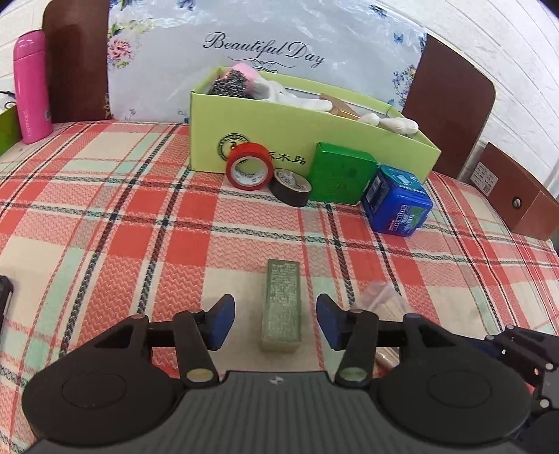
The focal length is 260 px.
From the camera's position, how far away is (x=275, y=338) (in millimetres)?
138

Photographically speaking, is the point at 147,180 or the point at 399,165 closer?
the point at 147,180

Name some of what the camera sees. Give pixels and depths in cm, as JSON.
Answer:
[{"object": "checked worktop", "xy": [105, 224], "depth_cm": 18.8}, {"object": "olive carton", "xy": [282, 304], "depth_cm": 15.0}, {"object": "light green box", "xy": [307, 140], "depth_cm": 23.8}]

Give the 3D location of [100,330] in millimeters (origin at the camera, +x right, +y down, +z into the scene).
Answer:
(-113, 61, 131)

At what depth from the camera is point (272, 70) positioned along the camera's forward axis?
0.316 meters

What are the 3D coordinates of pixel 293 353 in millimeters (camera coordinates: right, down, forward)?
(11, 74, 152)

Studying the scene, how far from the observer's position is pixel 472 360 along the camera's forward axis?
0.051m

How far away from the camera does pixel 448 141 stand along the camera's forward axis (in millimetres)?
394

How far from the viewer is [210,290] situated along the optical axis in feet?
0.570

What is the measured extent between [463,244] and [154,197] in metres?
0.379

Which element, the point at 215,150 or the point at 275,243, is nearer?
the point at 275,243

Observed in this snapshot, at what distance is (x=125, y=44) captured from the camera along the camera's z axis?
0.819ft

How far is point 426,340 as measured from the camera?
75 mm

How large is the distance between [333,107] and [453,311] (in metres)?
0.260

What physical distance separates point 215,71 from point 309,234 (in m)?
0.245

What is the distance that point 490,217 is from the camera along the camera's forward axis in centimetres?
36.0

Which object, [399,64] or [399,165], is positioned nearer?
[399,165]

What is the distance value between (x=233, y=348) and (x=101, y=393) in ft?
0.359
